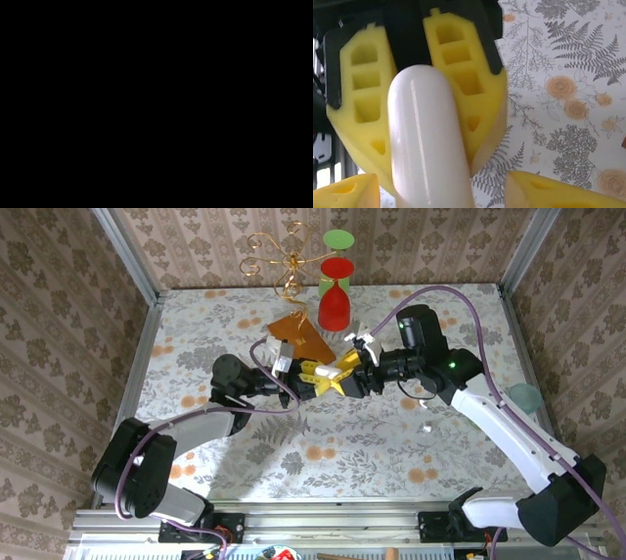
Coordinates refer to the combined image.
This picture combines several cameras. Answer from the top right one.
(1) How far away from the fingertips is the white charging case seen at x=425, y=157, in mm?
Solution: 16
